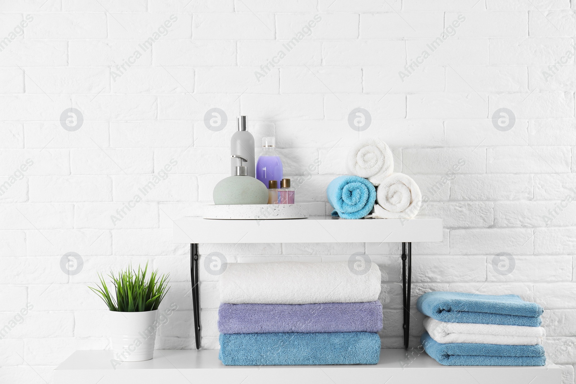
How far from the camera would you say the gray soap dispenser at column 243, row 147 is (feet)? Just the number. 4.9
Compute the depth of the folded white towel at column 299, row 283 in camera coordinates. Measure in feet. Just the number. 4.7
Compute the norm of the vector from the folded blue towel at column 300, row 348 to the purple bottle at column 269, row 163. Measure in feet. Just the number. 1.4
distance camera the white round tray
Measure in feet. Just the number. 4.6
